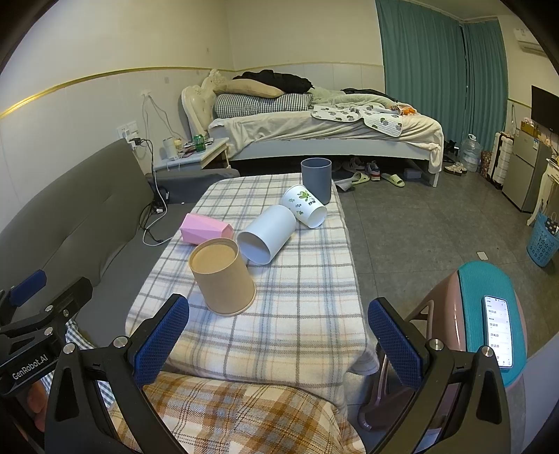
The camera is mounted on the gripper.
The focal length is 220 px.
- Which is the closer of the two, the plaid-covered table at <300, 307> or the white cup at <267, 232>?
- The plaid-covered table.
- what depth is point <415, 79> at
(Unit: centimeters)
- Approx. 202.1 cm.
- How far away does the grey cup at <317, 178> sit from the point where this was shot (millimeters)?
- Approx. 464 mm.
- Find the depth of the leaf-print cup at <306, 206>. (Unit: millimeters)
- Approx. 421 mm.
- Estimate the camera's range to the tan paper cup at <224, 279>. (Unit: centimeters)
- Approx. 26.6 cm.
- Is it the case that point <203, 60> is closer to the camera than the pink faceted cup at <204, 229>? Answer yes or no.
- No.
